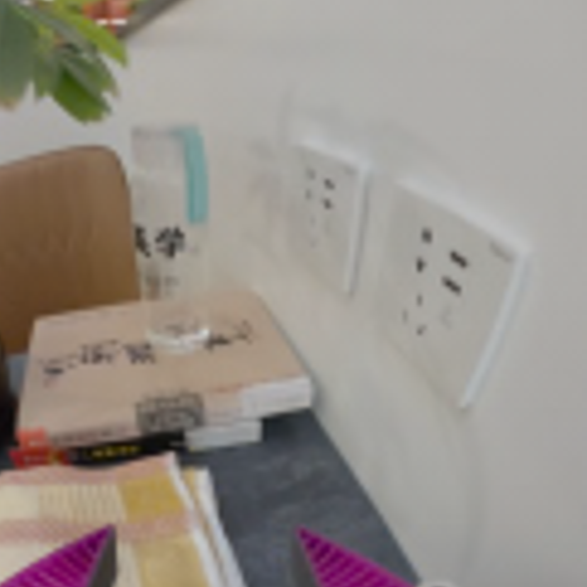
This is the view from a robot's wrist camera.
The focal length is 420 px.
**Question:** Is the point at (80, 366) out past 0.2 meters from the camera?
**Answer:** yes

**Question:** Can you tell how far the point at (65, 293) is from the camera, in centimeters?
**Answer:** 80.7 centimeters from the camera.

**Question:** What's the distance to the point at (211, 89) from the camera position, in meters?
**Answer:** The point at (211, 89) sits about 0.456 meters away.

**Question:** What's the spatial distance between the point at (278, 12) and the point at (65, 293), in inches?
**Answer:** That's roughly 29.1 inches.

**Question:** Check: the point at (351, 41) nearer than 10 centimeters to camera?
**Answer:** no

